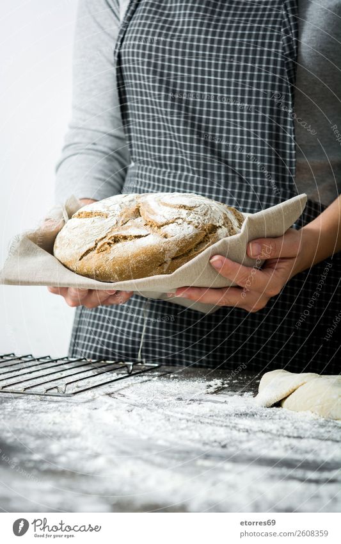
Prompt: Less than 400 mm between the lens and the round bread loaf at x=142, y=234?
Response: No

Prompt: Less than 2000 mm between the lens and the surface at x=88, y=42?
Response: Yes

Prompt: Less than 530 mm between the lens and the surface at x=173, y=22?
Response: No

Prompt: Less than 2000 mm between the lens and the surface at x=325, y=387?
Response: Yes

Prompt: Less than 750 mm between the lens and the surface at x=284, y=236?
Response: No

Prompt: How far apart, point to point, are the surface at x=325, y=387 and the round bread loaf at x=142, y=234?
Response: 28.9 cm

